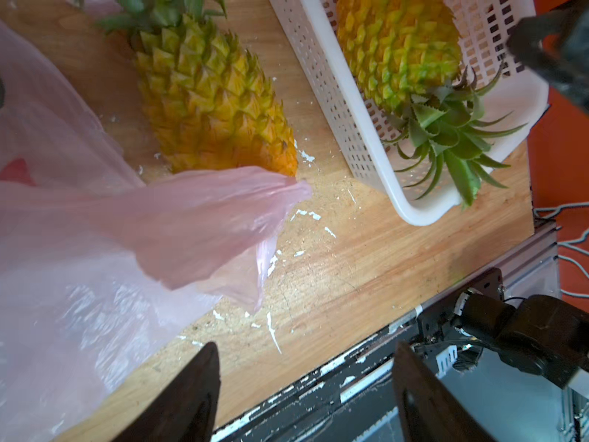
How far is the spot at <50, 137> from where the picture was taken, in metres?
0.201
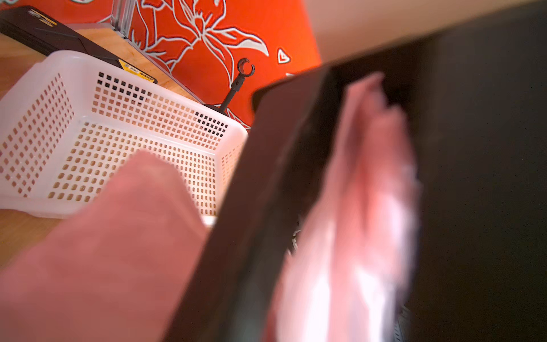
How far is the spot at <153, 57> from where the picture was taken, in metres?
0.652
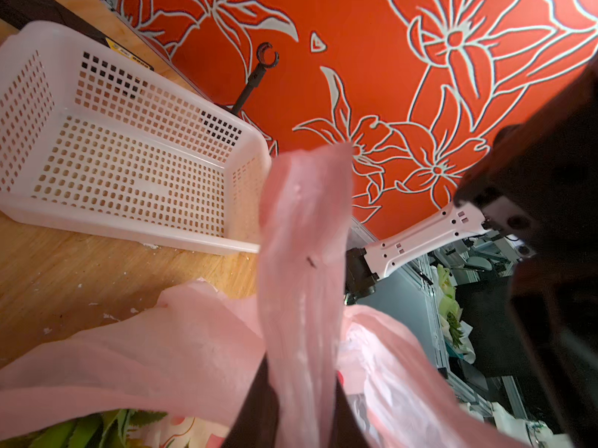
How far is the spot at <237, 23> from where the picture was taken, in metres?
0.574
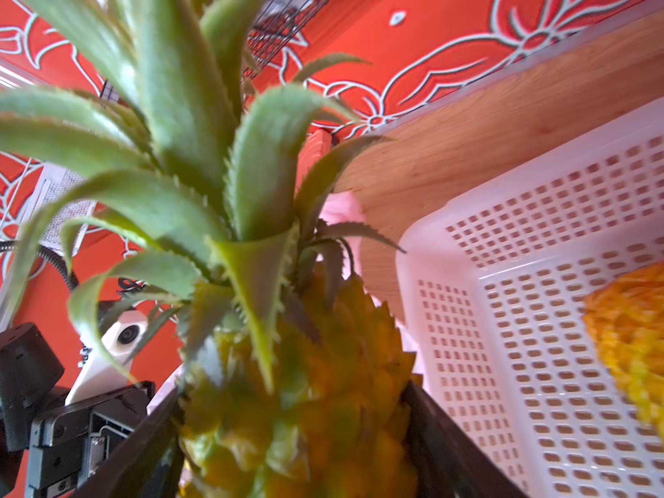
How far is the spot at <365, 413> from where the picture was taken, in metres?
0.072
